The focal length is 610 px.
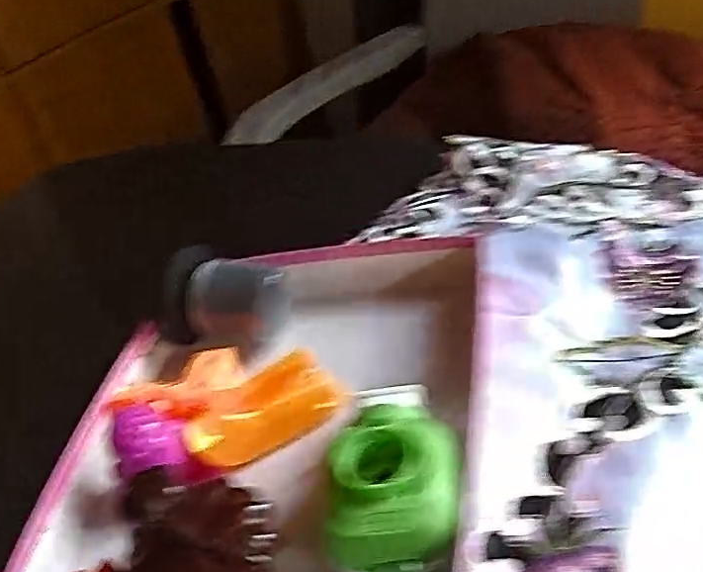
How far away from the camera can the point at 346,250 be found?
345mm

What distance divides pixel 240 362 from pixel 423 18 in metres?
0.883

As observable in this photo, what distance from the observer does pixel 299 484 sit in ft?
0.818

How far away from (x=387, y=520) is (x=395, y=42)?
93.6cm

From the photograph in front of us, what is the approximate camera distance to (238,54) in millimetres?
1314

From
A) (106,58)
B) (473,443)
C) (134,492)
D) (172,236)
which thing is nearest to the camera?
(134,492)

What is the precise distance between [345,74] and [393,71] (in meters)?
0.165

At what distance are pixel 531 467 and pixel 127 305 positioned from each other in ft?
1.021

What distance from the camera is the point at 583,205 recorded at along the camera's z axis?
1.263ft

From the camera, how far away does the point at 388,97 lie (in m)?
1.013

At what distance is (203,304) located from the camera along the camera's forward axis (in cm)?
32.0

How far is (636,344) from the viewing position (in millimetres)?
279

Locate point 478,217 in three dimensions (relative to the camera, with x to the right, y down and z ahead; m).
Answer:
(0.082, -0.047, 0.395)

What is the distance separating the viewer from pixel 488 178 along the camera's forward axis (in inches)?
16.47

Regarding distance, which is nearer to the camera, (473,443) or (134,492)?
(134,492)

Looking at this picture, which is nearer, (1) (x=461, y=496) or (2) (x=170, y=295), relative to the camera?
(1) (x=461, y=496)

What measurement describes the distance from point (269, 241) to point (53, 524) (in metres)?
0.255

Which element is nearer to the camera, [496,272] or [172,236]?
[496,272]

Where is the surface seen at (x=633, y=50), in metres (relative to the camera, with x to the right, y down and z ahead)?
(0.349, -0.328, 0.693)

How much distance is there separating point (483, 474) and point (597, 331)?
4.23 inches

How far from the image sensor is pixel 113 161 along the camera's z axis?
749 millimetres

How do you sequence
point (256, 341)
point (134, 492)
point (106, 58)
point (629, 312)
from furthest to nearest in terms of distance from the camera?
point (106, 58), point (256, 341), point (629, 312), point (134, 492)

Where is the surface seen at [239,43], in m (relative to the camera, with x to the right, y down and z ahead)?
(-0.253, -0.572, 1.312)
